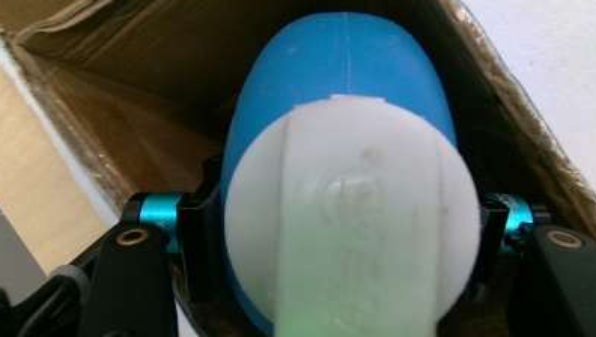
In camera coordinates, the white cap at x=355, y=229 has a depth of 5.5 centimetres.
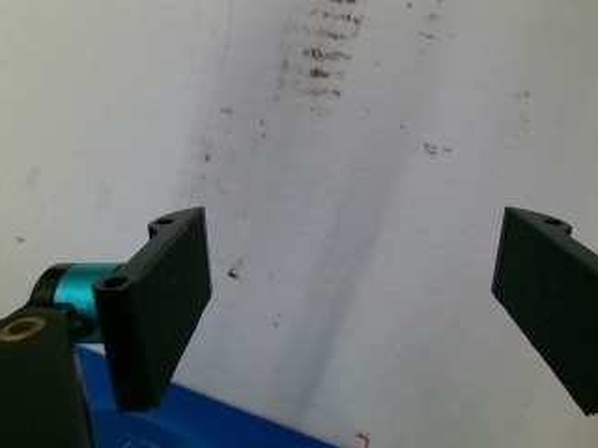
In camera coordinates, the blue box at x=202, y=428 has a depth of 24.2 centimetres.
